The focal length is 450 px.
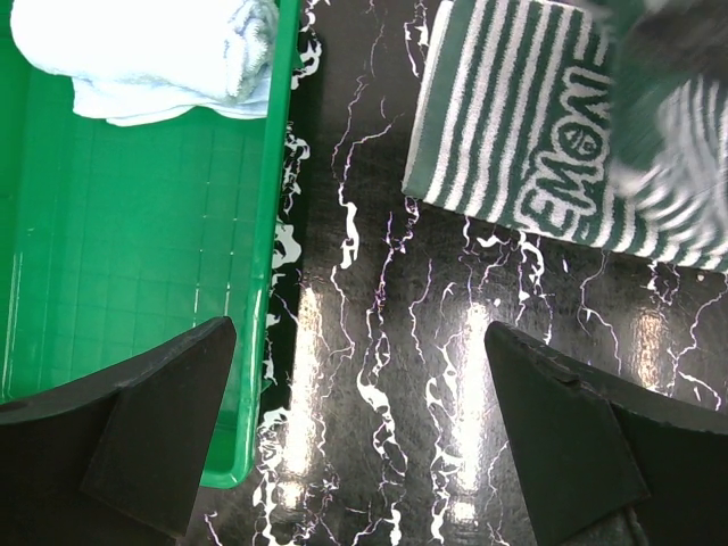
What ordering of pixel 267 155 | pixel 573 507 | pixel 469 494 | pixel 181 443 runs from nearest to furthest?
pixel 573 507 < pixel 181 443 < pixel 267 155 < pixel 469 494

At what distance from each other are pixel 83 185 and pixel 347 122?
0.740 feet

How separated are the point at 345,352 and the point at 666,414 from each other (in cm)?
29.1

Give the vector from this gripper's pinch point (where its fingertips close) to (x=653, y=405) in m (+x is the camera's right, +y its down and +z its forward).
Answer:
(0.054, 0.004, -0.070)

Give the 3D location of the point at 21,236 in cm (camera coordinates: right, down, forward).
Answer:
(-28.9, -3.5, 36.8)

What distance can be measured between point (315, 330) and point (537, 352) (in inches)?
10.18

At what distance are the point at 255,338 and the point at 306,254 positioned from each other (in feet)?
0.289

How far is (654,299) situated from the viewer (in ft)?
1.110

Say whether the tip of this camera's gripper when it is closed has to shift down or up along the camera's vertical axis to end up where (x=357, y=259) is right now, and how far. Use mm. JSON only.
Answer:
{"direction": "up", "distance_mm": 33}

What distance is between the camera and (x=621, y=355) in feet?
1.117

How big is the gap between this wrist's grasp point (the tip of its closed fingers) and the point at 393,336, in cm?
20.6

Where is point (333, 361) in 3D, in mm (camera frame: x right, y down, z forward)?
(-25, 67, 355)

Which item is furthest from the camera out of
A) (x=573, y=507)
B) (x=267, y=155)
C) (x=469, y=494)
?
(x=469, y=494)

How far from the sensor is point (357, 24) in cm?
35.2

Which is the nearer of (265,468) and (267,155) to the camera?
(267,155)

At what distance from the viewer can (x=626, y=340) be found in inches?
13.39

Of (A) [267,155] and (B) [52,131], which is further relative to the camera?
(B) [52,131]

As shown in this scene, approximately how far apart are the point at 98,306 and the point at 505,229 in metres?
0.338

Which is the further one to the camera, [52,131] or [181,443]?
[52,131]

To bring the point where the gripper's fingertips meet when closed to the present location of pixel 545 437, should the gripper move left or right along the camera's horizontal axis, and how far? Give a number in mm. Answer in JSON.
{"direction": "right", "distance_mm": 44}

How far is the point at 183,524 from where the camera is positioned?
0.369ft

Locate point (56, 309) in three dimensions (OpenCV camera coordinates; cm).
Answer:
(-25.9, 2.7, 36.8)

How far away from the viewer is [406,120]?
1.147ft

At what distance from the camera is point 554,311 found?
34.3 cm

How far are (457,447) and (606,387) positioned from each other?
0.285 meters

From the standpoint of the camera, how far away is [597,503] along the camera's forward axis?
0.080m

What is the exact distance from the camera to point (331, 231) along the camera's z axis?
354 millimetres
